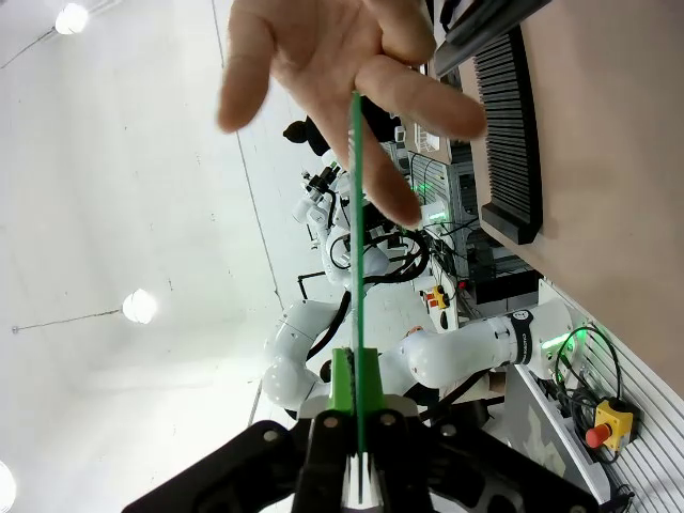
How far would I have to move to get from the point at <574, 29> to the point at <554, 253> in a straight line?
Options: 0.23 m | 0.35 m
0.35 m
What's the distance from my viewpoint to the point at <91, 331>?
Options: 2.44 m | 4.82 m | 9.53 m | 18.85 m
4.82 m
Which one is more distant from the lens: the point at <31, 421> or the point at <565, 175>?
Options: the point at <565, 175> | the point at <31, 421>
the point at <31, 421>
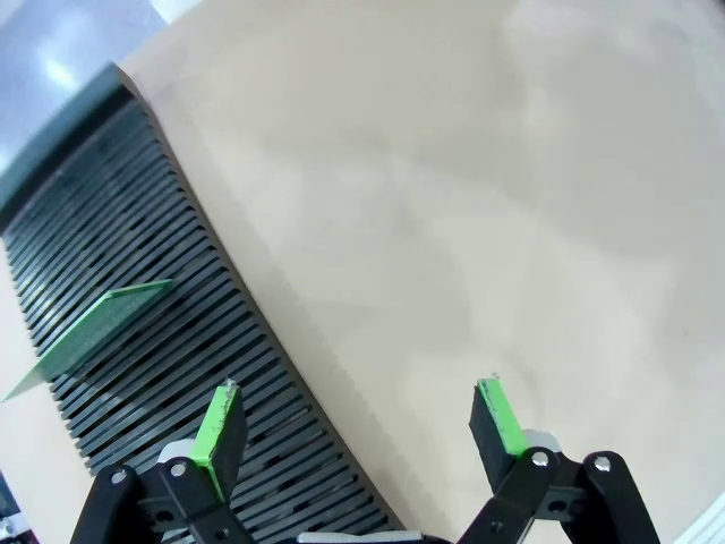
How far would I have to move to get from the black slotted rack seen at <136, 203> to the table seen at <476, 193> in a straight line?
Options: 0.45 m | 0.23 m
0.23 m
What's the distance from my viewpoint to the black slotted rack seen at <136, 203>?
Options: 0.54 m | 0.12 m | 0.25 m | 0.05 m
0.25 m
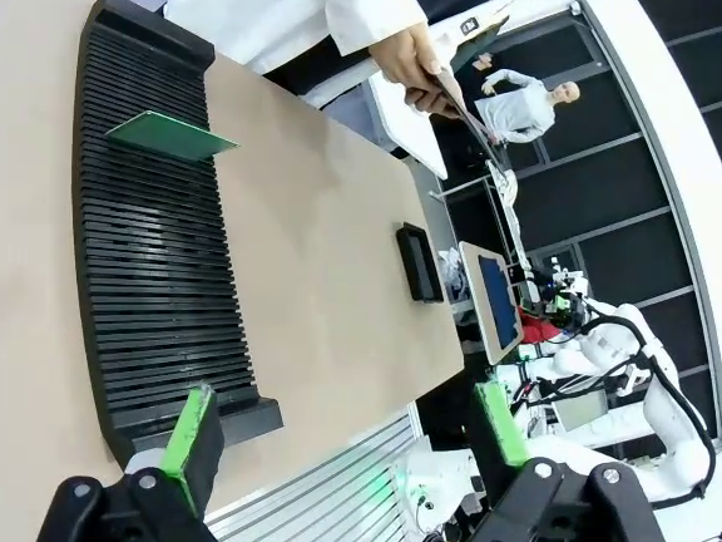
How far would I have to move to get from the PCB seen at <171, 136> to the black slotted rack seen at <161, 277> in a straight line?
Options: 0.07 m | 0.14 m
0.14 m
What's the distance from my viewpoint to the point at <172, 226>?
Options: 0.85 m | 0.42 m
0.42 m
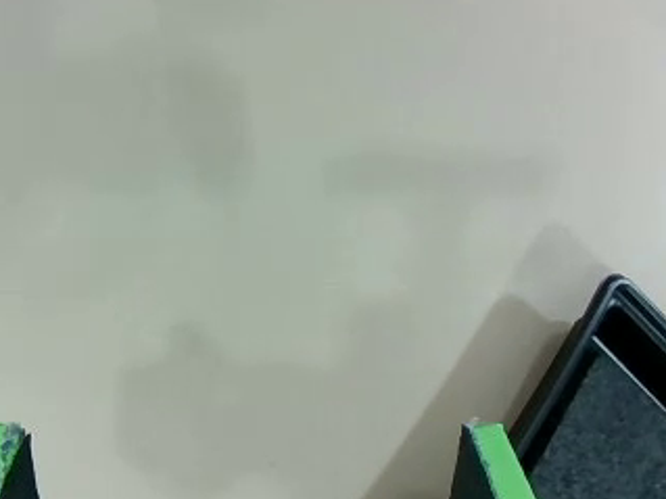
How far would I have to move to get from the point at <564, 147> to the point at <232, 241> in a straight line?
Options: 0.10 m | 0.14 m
0.14 m
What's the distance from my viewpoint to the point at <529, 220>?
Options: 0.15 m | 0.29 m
0.29 m
